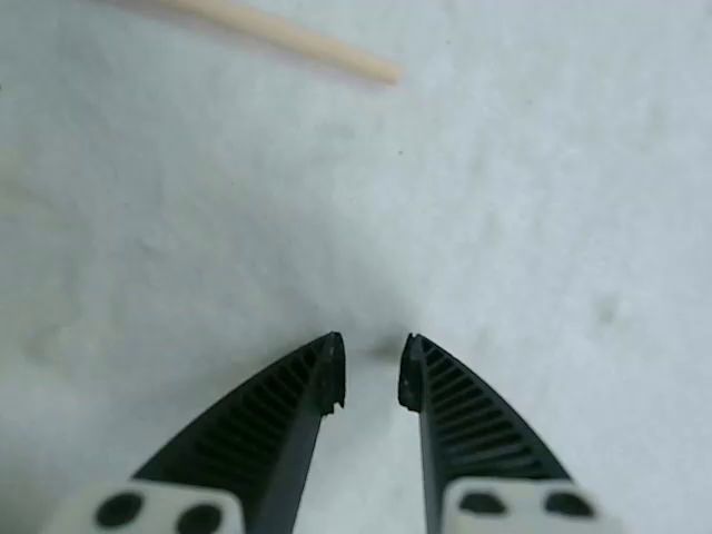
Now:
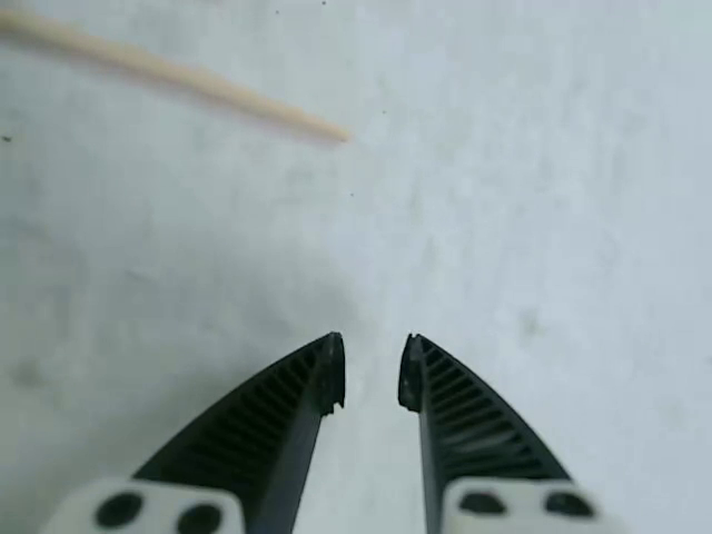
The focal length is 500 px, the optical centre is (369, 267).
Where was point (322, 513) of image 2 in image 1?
[341, 459]
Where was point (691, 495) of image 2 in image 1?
out of view
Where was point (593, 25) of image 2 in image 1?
out of view
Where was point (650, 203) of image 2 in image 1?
out of view
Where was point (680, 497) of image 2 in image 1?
out of view
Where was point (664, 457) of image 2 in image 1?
out of view
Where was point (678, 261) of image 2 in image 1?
out of view
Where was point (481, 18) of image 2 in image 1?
out of view
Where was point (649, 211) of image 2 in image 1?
out of view
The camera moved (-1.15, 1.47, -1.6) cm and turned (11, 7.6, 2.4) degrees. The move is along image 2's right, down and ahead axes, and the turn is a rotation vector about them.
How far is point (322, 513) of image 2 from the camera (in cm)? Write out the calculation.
Match in image 1: (341, 459)
Lens distortion: small
Without the rotation = (341, 459) rotated by (-11, -7.6, -2.4) degrees = (278, 587)
Shift in y = 587 − 513 = 74 px
Pixels from centre = 587 − 267 = 320 px
Depth = (focal length × move down − pixels from centre × move ahead) ÷ shift = (500 × 1.47 − 320 × (-1.6)) ÷ 74 = (735 − (-512)) ÷ 74 = 1247 ÷ 74 = 16.9 cm
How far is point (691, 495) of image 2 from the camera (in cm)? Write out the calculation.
Match in image 1: out of view, so can't triangulate
Depth ≈ 22.4 cm
